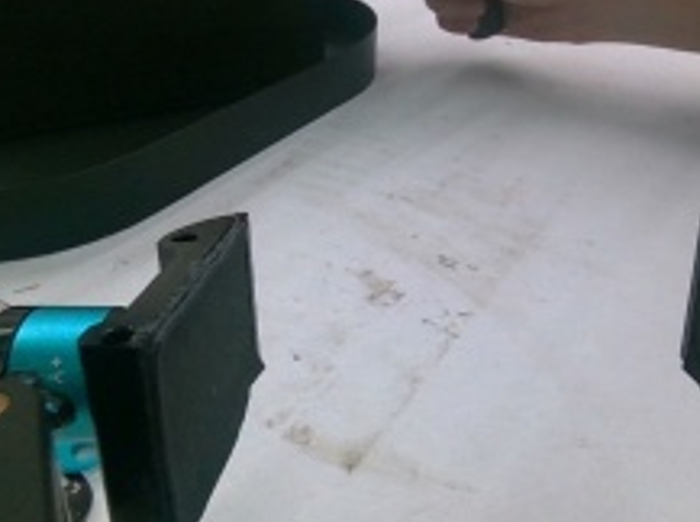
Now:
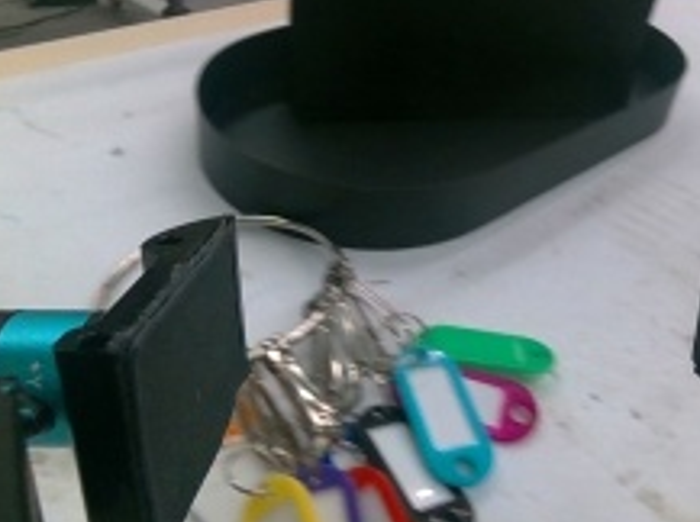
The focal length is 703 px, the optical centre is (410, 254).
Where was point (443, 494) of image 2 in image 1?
hidden
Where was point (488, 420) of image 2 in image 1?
hidden
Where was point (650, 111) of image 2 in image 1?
[342, 69]
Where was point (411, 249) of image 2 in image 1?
[71, 249]
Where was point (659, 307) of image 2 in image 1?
[337, 251]
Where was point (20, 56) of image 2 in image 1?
out of view
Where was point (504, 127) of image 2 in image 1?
[198, 115]
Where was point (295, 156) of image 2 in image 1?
out of view
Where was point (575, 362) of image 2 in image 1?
hidden
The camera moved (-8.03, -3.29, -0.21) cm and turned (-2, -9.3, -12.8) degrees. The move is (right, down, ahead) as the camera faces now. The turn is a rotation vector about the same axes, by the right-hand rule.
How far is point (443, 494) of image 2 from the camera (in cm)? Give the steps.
Match in image 1: hidden, so can't triangulate
Depth ≈ 19.6 cm
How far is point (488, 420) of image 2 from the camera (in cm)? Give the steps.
Match in image 1: hidden, so can't triangulate
Depth ≈ 22.0 cm
